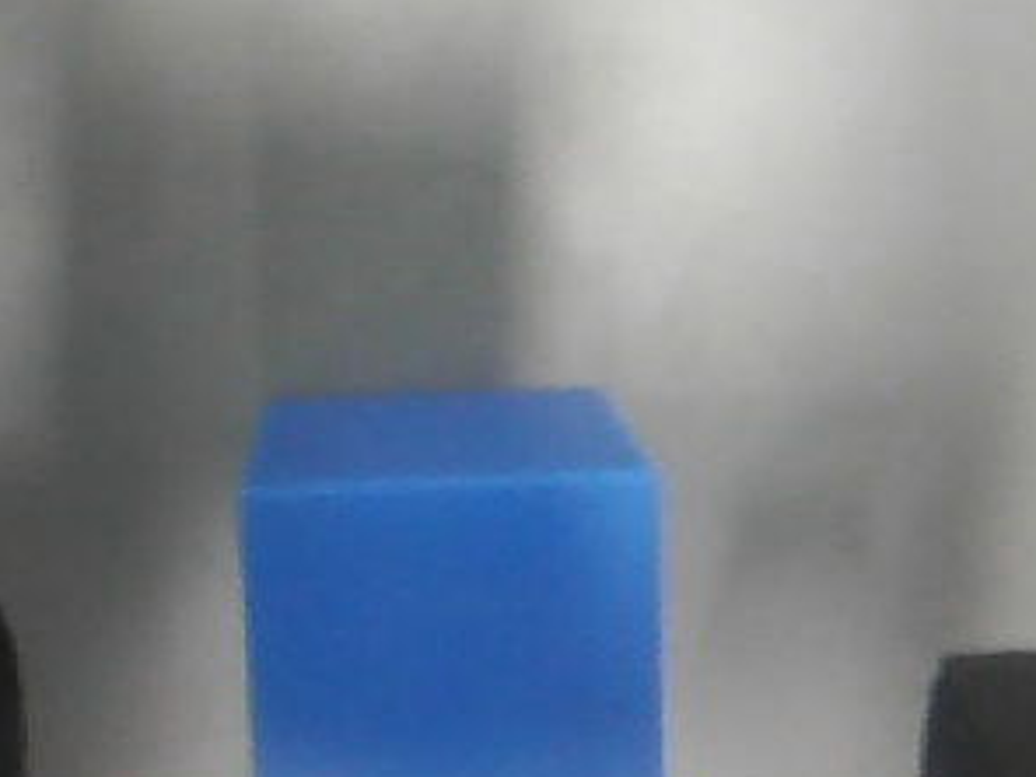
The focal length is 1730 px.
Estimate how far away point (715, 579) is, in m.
0.179
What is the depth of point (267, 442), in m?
0.153
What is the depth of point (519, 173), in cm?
16.9
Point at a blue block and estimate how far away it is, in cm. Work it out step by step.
Position in the image: (449, 547)
Edge pixels: (250, 644), (659, 624)
Span in the image = √((659 − 250)² + (644 − 624)²) = 409 px
Real span ≈ 3.3 cm
Depth = focal length × real span / span in the image = 1730 × 3.3 / 409 = 14.0 cm
